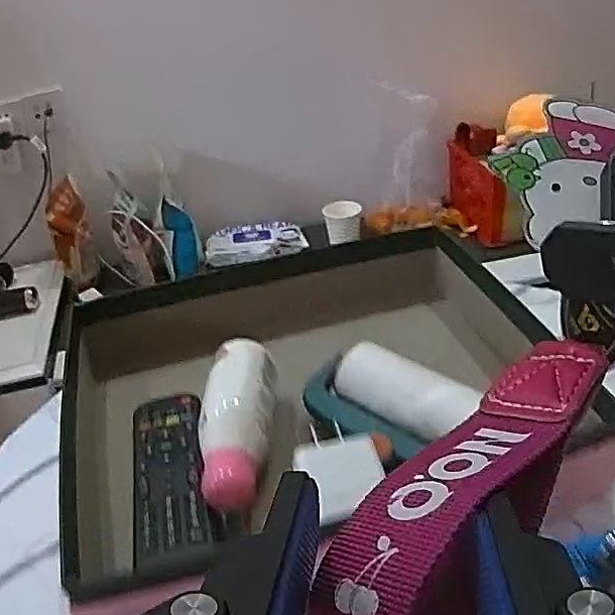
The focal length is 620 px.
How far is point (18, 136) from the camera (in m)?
0.985
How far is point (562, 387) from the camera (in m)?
0.148
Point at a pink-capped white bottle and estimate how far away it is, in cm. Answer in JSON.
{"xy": [234, 422], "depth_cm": 31.7}
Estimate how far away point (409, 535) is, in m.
0.105
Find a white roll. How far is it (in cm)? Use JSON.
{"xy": [400, 387], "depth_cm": 34.4}
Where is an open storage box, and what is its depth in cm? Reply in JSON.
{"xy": [88, 412], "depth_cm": 35.3}
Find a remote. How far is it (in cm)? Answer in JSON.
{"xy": [168, 483], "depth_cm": 31.5}
